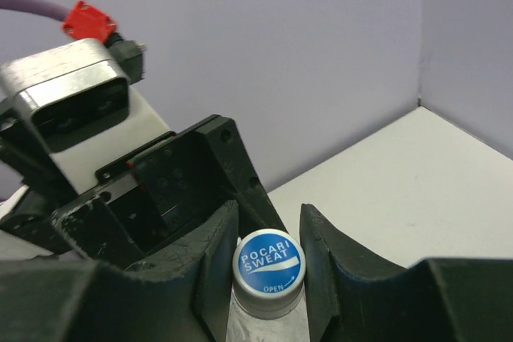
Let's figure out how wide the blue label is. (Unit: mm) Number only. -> 24
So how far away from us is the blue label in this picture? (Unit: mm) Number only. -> 123
